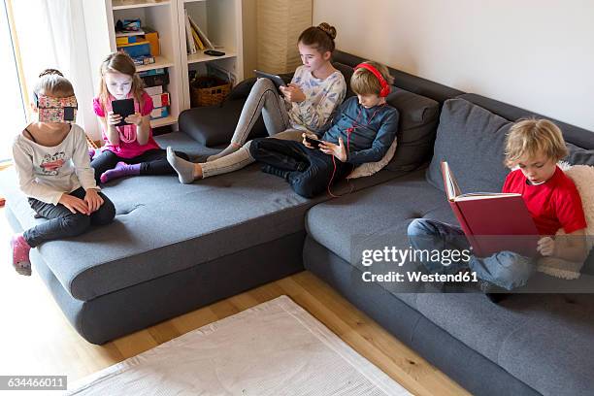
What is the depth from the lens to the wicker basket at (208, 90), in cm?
380.1
